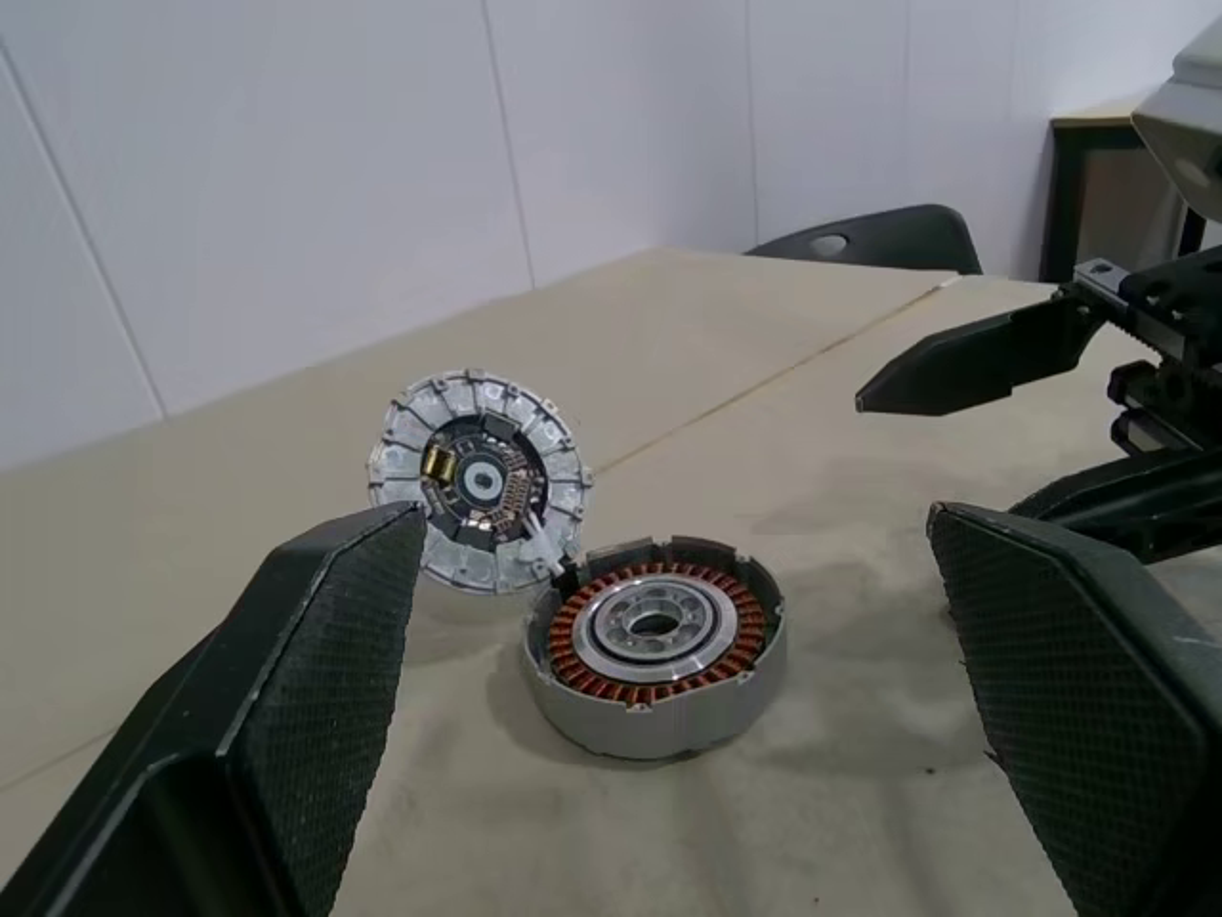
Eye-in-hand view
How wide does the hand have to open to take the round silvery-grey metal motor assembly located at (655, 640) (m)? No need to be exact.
0.08m
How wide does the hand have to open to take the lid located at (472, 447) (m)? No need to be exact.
0.07m
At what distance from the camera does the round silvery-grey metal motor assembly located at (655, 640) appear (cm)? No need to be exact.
22cm
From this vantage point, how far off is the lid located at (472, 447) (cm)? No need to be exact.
23cm
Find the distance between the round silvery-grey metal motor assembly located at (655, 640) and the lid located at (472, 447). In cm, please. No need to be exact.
8cm
